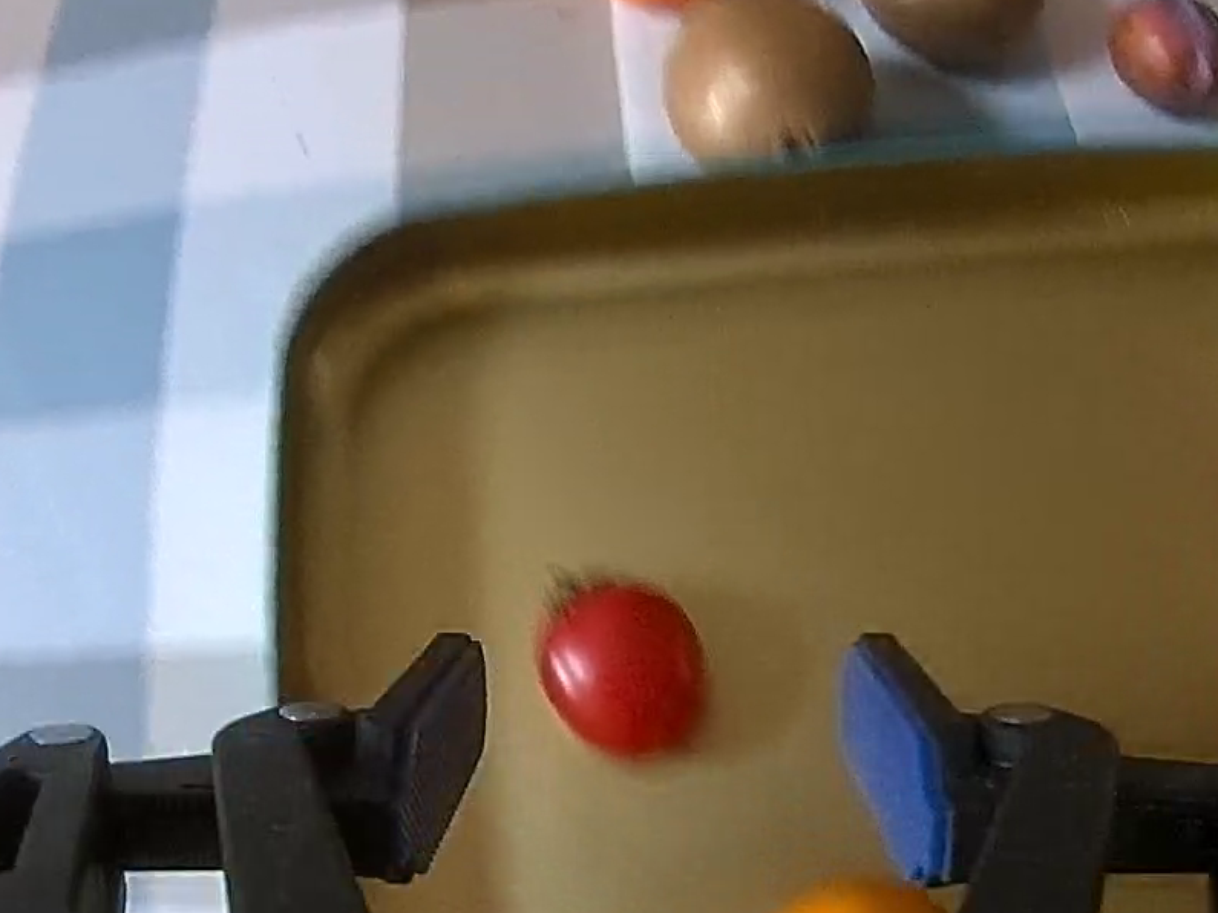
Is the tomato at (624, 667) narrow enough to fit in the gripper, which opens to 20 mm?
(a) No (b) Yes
a

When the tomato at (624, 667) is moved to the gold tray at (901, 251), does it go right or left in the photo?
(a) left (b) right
b

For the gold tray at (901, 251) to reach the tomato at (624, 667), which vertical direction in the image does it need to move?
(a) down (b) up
a

